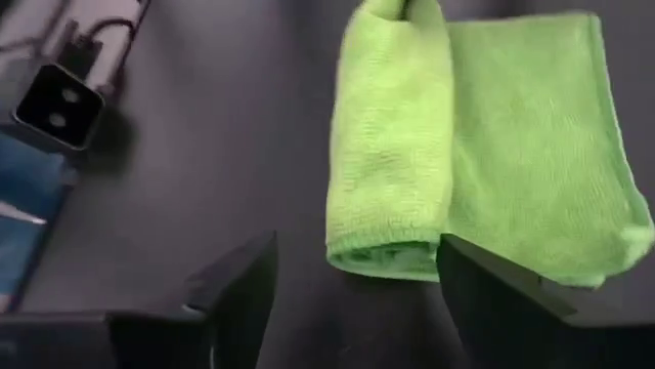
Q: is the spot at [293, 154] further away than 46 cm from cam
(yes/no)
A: no
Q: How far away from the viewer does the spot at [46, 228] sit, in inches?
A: ~8.1 in
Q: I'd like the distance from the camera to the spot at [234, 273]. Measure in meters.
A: ~0.073 m
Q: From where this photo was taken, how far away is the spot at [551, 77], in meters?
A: ~0.167 m
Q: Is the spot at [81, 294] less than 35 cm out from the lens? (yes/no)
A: yes
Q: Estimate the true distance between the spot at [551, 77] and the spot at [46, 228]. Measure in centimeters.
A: ~30.4 cm
